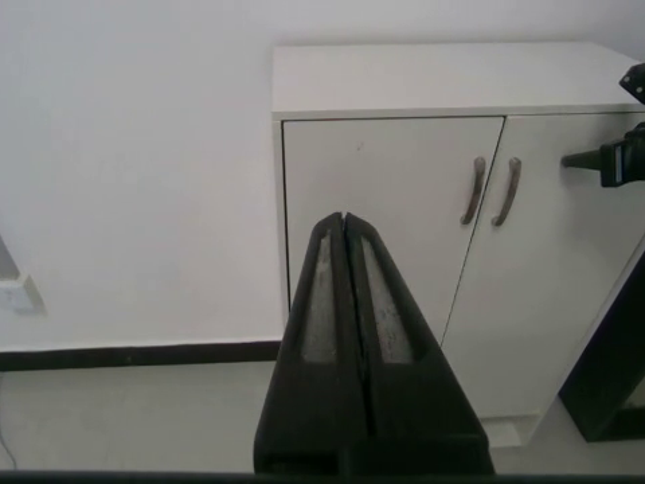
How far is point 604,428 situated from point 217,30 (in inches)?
37.90

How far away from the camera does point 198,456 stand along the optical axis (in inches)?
33.66

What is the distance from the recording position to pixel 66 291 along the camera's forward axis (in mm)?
852

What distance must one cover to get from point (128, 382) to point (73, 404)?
0.12 metres

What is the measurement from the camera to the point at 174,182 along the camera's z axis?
732mm

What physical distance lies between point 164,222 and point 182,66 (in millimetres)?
277

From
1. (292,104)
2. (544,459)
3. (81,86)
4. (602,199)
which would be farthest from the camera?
(544,459)

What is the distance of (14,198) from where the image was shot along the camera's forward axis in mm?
722

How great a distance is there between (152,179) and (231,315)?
34.8cm

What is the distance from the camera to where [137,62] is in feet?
2.02

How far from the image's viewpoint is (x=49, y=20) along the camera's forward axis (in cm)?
57.5

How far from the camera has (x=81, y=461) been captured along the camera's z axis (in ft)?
2.71

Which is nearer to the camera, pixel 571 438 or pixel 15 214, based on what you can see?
pixel 15 214

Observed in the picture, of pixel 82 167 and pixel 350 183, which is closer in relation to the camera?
pixel 350 183

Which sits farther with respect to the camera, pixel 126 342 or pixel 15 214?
pixel 126 342

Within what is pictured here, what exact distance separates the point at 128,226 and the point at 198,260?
14.0cm

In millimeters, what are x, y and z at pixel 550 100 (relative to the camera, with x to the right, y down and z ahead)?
(230, -144, 454)

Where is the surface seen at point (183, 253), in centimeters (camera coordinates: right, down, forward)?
(-26.4, 2.2, 82.4)

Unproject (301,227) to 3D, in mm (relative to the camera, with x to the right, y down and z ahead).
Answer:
(-24, -16, 495)

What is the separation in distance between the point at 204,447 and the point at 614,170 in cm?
83.3

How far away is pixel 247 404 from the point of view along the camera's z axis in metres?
0.94

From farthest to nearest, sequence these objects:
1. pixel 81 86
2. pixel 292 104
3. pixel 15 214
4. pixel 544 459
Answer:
pixel 544 459 → pixel 15 214 → pixel 81 86 → pixel 292 104

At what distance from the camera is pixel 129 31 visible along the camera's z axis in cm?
59.2
